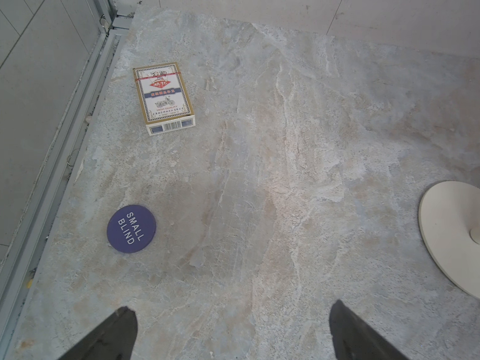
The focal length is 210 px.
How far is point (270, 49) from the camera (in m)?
0.336
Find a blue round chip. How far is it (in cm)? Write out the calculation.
Pixel: (131, 224)
Endpoints: (115, 212), (147, 244)
Size in pixels = sqrt((147 - 115)^2 + (244 - 212)^2) = 45 px
Physical size: about 4.7 cm
Distance from the camera = focal length * physical size / size in pixels = 210 * 4.7 / 45 = 21.9 cm
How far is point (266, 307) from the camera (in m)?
0.201
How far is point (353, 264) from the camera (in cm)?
22.4
